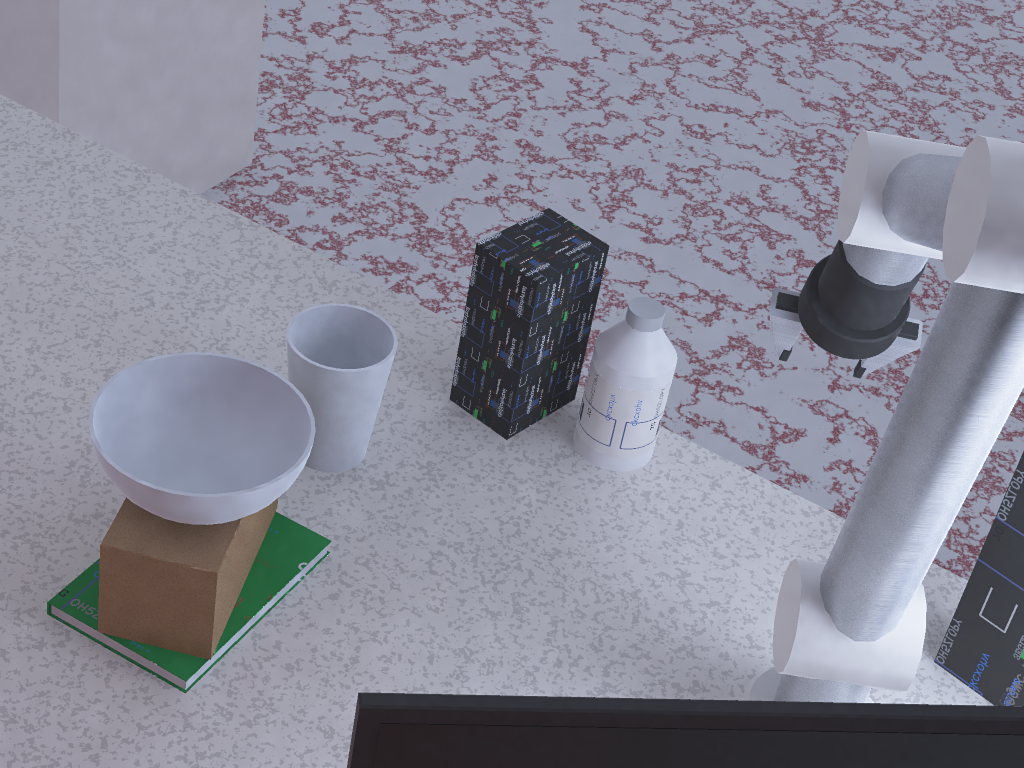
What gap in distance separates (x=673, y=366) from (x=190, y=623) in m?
0.455

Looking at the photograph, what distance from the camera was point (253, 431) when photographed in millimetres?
1353

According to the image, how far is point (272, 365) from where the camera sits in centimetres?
160.2

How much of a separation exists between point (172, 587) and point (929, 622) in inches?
23.51

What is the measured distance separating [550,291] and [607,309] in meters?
1.744

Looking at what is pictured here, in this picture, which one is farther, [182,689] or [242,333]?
[242,333]

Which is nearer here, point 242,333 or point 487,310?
point 487,310

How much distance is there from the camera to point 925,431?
43.02 inches

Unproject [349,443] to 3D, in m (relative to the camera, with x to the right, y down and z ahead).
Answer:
(-0.129, 0.047, 1.488)

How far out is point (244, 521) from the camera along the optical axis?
1.316 m

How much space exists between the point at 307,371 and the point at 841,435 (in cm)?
176.5

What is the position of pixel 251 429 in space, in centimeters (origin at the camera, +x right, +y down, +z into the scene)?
(-18.8, 3.3, 135.4)

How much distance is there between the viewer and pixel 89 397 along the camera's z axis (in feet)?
5.030

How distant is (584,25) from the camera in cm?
404.8

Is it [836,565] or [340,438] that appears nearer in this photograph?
[836,565]

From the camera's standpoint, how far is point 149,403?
1.341 meters

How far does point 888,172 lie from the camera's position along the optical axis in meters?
1.252
